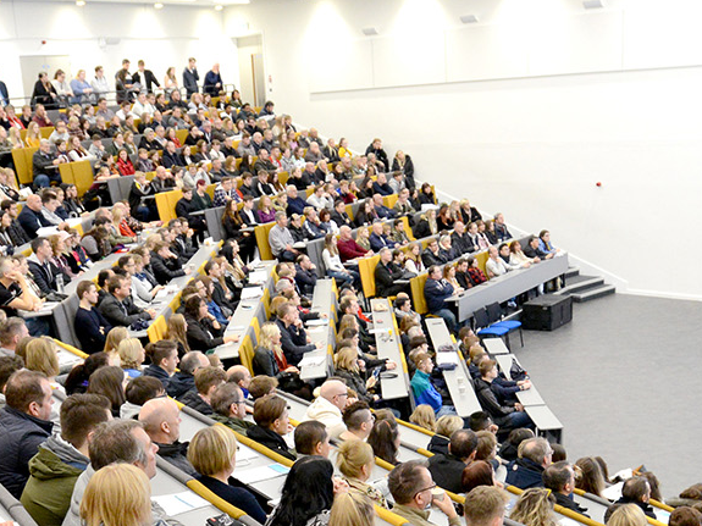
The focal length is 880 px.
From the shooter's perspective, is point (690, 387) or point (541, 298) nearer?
point (690, 387)

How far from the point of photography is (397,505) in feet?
14.0

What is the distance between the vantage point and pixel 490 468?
536cm

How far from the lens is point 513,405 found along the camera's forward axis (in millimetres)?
9657

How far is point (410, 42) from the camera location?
19168 millimetres

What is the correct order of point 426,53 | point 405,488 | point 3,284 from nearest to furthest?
point 405,488
point 3,284
point 426,53

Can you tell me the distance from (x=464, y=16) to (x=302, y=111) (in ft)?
15.5

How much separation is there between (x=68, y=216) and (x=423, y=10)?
403 inches

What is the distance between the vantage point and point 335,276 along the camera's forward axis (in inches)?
481

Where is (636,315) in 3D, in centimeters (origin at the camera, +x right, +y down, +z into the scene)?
(419, 83, 1514)

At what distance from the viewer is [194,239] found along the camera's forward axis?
12356mm

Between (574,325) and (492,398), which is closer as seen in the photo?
(492,398)

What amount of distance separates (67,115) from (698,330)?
10.4m

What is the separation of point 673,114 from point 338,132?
23.2ft

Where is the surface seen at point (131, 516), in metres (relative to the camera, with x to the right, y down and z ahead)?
(-0.66, 0.77, 2.56)

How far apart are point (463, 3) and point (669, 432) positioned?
11031mm

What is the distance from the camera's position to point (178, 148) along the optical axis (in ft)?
50.3

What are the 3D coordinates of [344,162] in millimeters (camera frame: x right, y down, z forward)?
(-213, -1889, 17125)

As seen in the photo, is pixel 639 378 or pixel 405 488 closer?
pixel 405 488

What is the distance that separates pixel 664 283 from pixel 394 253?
234 inches

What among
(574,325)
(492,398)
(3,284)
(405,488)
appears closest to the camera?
(405,488)

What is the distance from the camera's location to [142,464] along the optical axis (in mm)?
3024

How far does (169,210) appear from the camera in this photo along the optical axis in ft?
41.2
